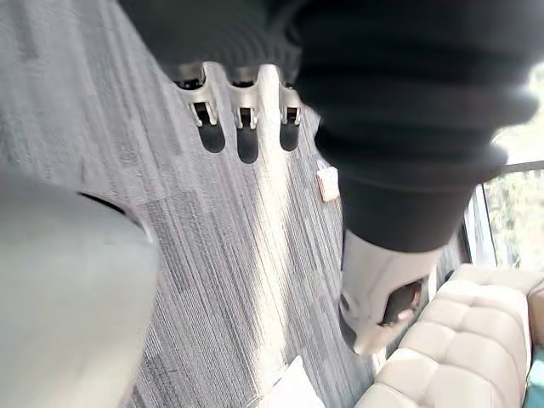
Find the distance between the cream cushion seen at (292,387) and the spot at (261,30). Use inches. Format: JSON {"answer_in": 36.0}
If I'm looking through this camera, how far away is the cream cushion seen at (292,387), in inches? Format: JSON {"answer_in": 30.5}
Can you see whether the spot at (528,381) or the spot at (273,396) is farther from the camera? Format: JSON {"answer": "spot at (528,381)"}
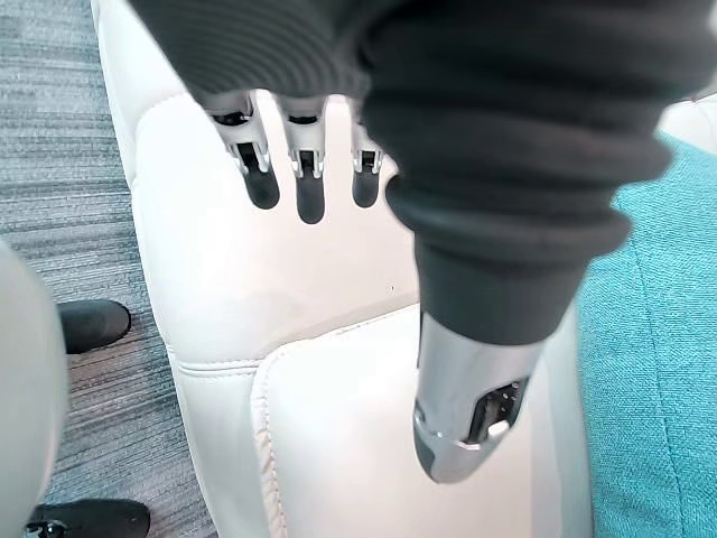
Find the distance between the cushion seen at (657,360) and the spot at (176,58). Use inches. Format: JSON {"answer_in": 10.6}
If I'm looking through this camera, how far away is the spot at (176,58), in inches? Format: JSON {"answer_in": 2.6}
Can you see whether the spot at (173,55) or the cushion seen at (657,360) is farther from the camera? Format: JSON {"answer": "cushion seen at (657,360)"}
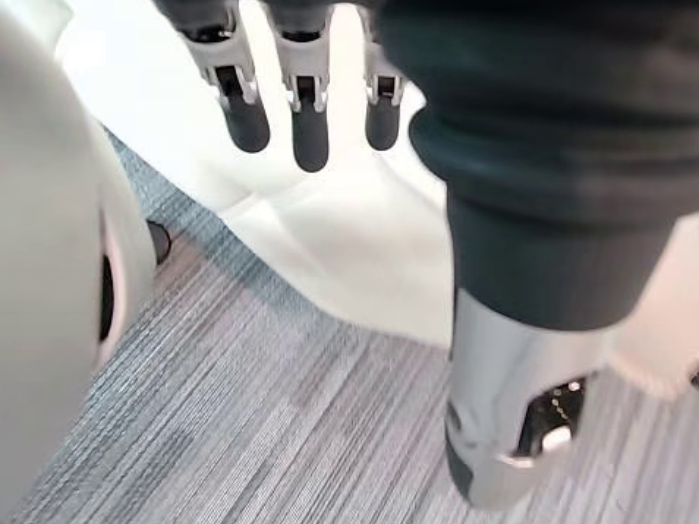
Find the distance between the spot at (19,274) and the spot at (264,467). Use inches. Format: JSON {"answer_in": 20.1}
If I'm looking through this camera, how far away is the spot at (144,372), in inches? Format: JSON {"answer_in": 22.0}
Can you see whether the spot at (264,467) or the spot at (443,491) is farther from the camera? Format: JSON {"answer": "spot at (443,491)"}
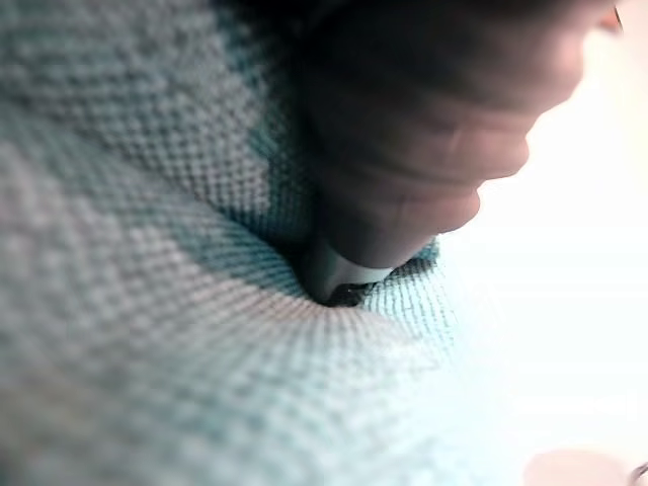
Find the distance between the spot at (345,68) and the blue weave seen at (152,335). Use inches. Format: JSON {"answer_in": 2.7}
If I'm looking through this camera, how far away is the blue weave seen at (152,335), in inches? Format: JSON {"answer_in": 2.3}
